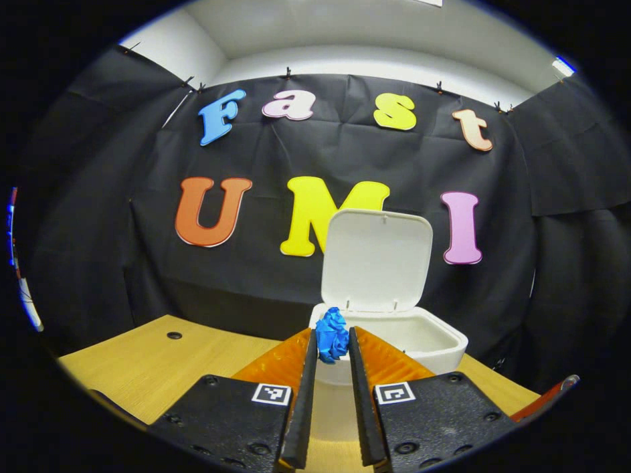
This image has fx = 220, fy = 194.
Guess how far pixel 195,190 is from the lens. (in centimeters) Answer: 66.5cm.
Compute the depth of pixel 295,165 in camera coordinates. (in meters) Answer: 0.684m.
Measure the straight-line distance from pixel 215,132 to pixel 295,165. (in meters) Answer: 0.395m.
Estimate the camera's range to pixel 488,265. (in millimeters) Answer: 602mm.
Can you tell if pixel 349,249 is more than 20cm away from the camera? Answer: Yes.
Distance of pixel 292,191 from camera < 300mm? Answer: No.
